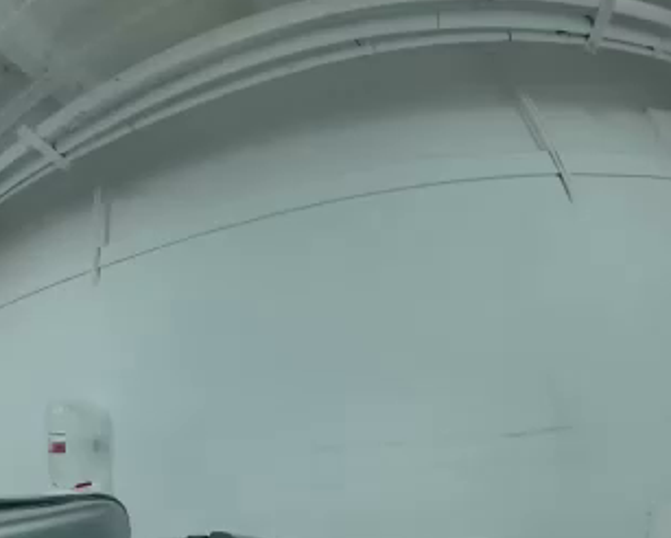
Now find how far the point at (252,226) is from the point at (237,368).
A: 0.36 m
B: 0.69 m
B: 0.69 m
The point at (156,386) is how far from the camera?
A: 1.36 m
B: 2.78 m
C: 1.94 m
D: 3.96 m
A: 1.36 m
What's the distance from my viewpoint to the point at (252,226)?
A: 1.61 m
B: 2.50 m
A: 1.61 m
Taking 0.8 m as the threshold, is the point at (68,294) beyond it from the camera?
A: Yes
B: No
A: Yes
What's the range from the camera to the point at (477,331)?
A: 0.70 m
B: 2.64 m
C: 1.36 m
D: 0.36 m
C: 1.36 m
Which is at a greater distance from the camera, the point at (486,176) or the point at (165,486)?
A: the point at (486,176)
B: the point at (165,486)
A: the point at (486,176)
